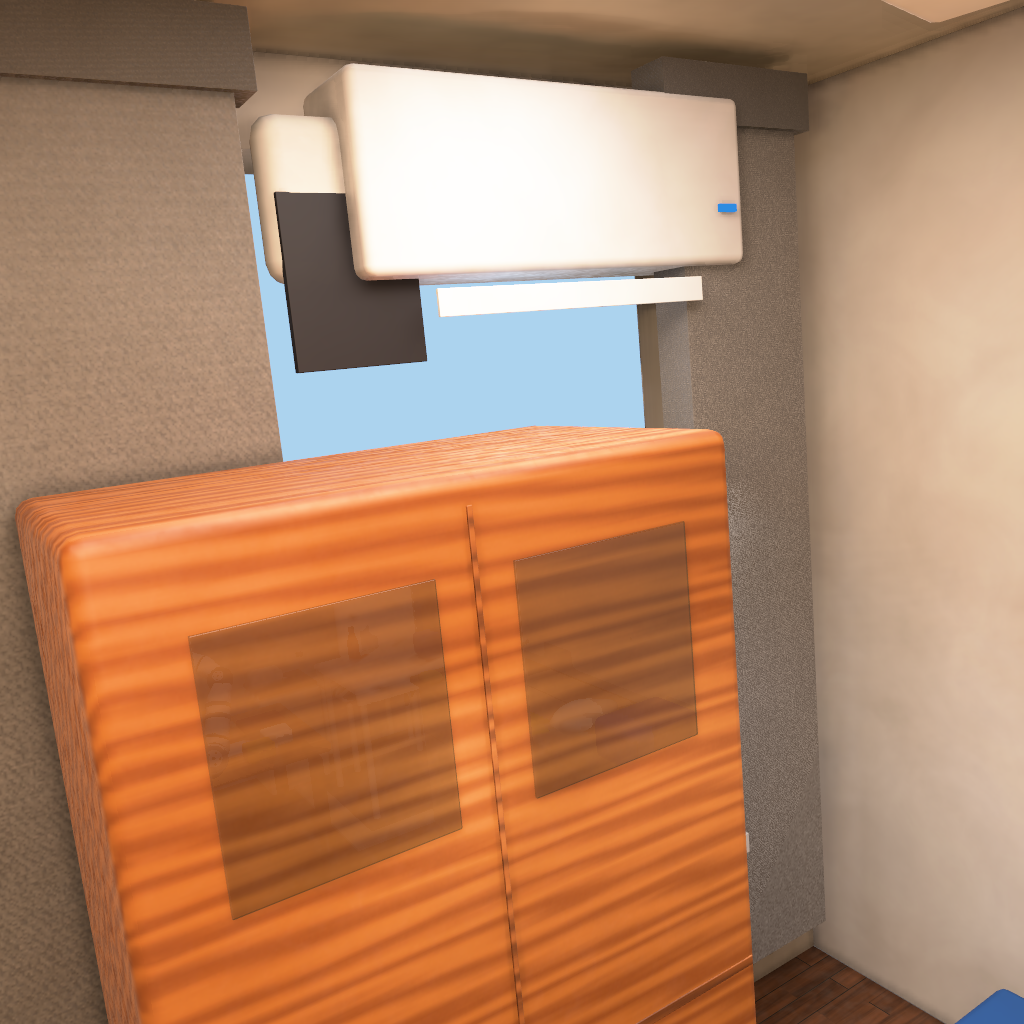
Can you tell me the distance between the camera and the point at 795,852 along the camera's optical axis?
112.02 inches

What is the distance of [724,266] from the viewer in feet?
8.088

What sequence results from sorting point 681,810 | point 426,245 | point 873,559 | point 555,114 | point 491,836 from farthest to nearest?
point 873,559 > point 555,114 > point 426,245 > point 681,810 > point 491,836

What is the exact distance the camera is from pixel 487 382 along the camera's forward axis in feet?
7.734

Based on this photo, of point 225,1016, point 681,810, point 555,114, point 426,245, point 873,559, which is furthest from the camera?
point 873,559

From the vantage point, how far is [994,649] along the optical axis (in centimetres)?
265.4

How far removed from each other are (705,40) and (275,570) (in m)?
1.857

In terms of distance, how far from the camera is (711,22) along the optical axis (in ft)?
7.239

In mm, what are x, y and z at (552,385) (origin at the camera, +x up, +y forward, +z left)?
(337, 2467, -108)

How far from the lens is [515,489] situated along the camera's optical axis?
144.1 cm

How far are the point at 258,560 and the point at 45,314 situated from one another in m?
0.731

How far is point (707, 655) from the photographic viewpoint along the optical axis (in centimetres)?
170.1

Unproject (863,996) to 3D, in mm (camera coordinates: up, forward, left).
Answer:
(-1658, 3171, -1203)

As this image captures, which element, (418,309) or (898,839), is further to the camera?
(898,839)

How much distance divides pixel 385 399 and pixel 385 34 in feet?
2.674

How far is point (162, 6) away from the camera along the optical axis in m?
1.648

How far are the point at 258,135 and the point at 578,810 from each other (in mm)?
1422

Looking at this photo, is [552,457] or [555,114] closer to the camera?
[552,457]

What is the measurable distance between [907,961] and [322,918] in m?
2.558

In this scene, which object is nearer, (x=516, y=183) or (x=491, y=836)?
(x=491, y=836)

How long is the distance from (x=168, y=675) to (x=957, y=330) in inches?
90.78

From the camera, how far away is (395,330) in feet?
6.601

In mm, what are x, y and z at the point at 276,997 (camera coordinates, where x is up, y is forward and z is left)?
(-682, 1300, 331)
